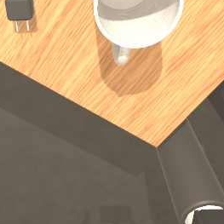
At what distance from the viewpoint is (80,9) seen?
37.8cm

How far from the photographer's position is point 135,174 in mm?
1387

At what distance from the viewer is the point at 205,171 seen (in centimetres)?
61.4

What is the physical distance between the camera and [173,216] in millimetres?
1551

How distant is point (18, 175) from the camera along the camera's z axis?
134.2cm

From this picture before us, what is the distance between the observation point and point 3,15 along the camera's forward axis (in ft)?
1.221
